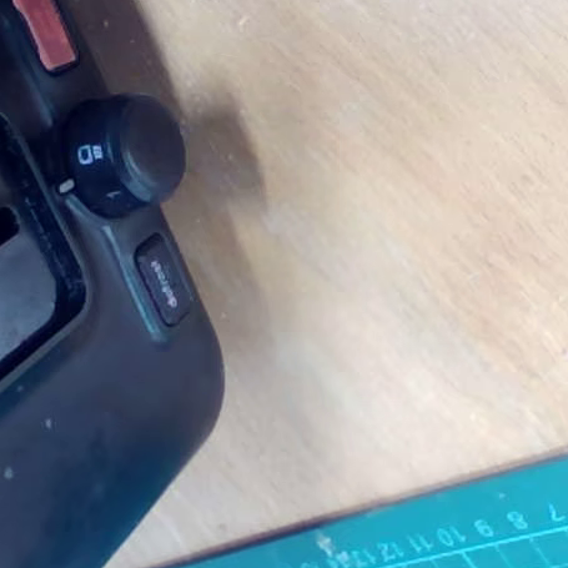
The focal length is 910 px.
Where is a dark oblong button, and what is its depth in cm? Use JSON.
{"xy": [162, 282], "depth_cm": 31.5}
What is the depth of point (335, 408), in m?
0.367
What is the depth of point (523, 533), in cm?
33.9
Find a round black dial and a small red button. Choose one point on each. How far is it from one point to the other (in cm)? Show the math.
Round black dial: at (121, 155), depth ≈ 28.2 cm
Small red button: at (41, 25), depth ≈ 29.4 cm
Offset across the image ≈ 5.0 cm
Depth offset = 29.4 - 28.2 = 1.2 cm
Distance = sqrt(offset across the image^2 + depth offset^2) = sqrt(5.0^2 + 1.2^2) = 5.1 cm
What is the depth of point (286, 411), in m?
0.383
